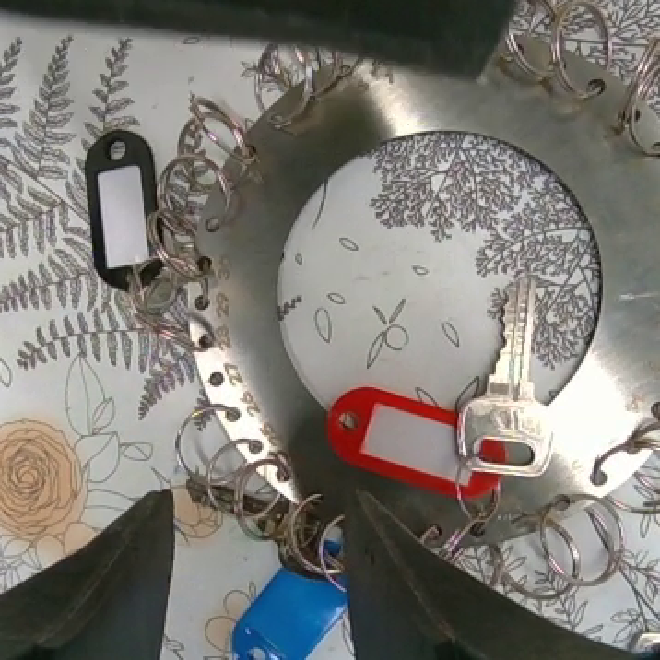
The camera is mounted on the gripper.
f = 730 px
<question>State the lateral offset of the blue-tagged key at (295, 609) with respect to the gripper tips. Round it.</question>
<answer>0.01 m to the right.</answer>
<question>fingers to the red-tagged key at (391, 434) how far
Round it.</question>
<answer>0.07 m.</answer>
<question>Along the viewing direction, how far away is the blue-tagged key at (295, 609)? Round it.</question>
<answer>0.21 m.</answer>
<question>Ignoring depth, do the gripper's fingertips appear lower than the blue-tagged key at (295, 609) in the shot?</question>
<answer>No.</answer>
